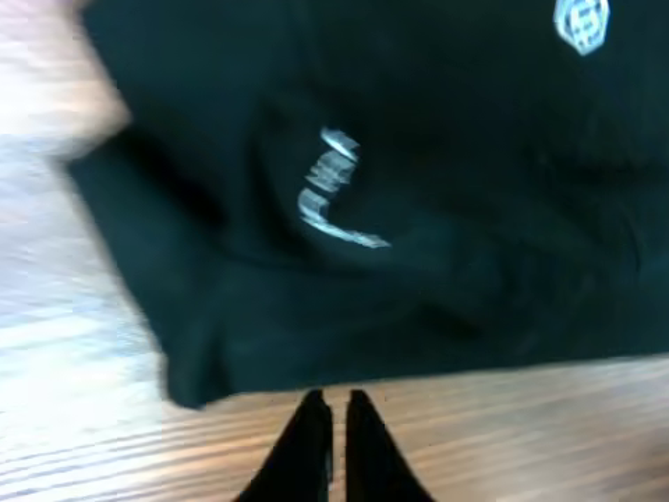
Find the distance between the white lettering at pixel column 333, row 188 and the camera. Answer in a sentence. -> From where the picture was taken, the white lettering at pixel column 333, row 188 is about 163 mm away.
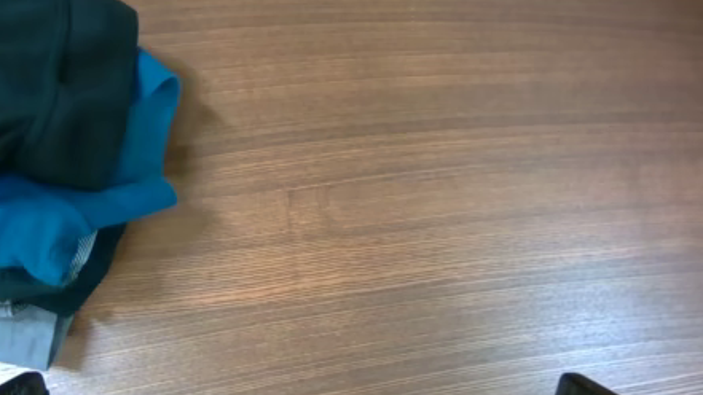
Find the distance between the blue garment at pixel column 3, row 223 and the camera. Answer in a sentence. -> From where the picture was taken, the blue garment at pixel column 3, row 223 is about 290 mm away.
